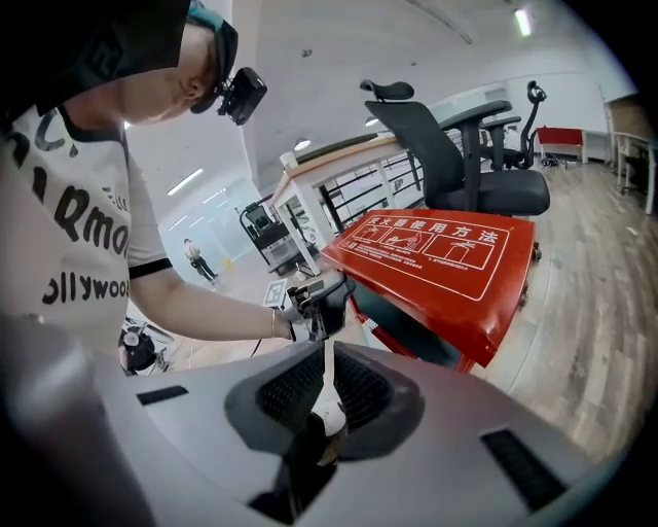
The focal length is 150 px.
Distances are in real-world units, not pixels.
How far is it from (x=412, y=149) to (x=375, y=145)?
0.175m

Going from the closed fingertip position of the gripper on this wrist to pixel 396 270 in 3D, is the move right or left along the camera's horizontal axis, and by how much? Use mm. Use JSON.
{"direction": "right", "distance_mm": 104}

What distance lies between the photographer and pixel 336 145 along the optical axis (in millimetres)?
1329

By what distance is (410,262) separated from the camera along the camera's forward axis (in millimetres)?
196

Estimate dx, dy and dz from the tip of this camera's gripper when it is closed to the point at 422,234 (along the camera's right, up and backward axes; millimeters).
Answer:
(157, 102, -112)

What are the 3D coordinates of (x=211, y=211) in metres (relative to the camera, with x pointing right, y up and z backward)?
(-3.882, 1.815, -4.394)

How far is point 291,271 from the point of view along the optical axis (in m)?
1.816

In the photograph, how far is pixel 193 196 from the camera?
3991 mm

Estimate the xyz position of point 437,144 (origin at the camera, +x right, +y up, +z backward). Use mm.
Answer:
(567, 616, -573)

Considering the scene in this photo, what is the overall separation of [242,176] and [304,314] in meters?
5.994

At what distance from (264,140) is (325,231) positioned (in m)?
5.286

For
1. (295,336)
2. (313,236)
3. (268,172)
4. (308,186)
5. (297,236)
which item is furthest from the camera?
(268,172)

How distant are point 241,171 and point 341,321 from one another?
5880mm

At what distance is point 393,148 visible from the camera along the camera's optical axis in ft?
1.992

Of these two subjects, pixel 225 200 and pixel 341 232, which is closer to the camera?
pixel 341 232

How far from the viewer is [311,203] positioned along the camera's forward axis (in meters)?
0.547

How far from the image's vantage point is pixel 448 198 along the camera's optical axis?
0.526 m

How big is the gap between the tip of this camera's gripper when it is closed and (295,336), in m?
0.190

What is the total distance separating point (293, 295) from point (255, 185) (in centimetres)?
588.6

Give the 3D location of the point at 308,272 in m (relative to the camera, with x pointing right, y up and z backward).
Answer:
(-0.164, -0.066, -1.451)

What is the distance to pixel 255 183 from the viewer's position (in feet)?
15.780

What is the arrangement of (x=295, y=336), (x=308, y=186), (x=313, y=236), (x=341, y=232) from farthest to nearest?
(x=313, y=236), (x=341, y=232), (x=308, y=186), (x=295, y=336)

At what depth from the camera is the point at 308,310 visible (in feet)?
0.966

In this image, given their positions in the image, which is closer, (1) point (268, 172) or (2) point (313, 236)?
(2) point (313, 236)

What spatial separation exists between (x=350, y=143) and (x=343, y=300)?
5.614 feet

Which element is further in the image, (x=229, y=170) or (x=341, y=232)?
(x=229, y=170)

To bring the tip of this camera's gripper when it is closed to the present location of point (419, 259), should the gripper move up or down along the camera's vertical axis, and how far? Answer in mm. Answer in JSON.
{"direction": "up", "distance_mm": 60}
